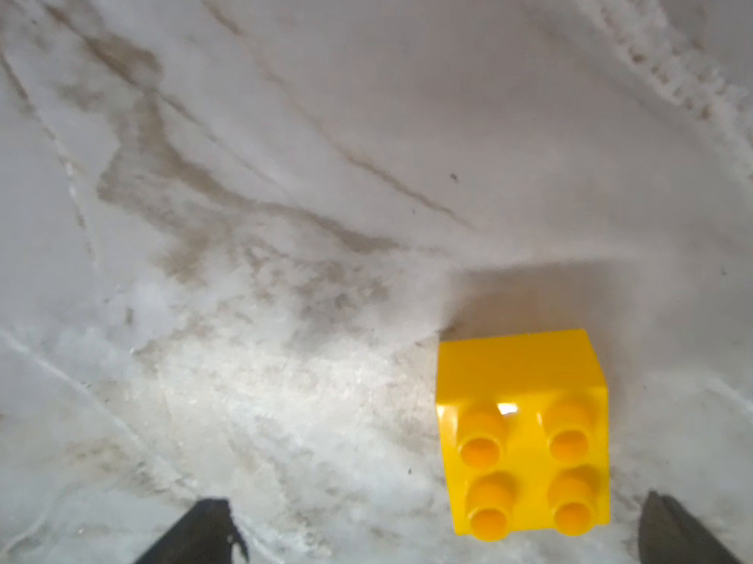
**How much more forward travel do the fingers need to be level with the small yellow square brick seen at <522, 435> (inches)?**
Approx. 0.3 inches.

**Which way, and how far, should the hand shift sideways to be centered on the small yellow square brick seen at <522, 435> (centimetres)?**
Right: 1.5 centimetres.

